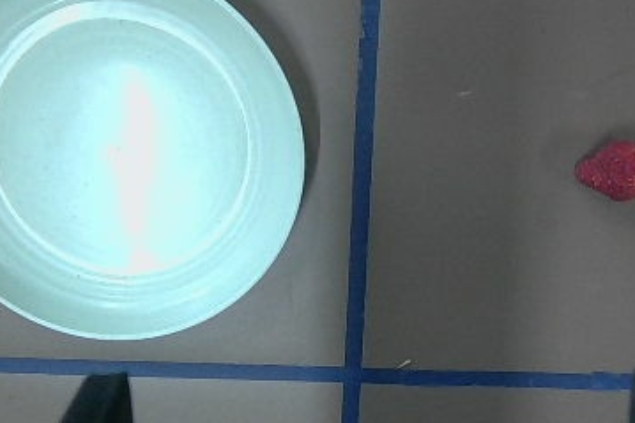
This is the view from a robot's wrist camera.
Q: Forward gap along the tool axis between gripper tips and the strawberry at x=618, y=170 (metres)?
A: 0.262 m
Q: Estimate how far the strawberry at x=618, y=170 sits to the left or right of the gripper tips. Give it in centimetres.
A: right 13.2 cm
